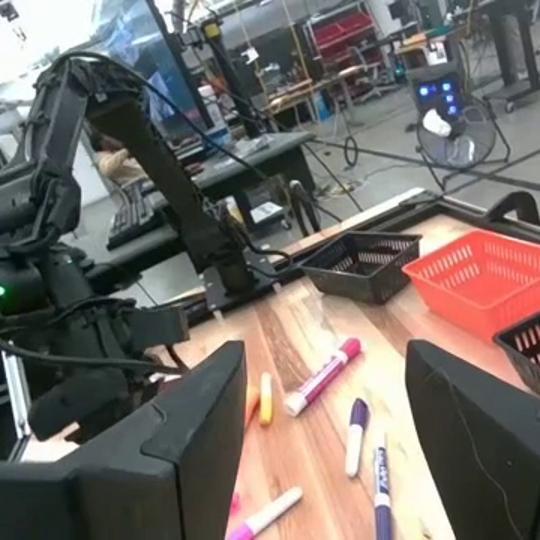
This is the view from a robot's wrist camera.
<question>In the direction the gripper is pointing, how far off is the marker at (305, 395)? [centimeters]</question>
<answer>33.6</answer>
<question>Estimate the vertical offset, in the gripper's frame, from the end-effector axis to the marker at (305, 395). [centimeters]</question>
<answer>down by 24.2</answer>
